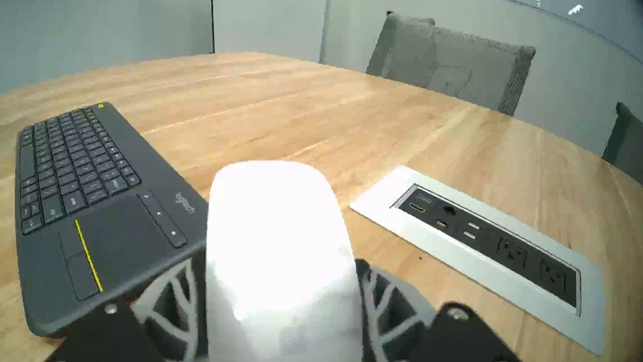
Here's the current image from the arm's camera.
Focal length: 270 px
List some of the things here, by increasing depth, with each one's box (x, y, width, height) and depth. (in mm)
1. black keyboard: [19, 107, 122, 128], 251 mm
2. gray mesh chair: [366, 13, 170, 103], 662 mm

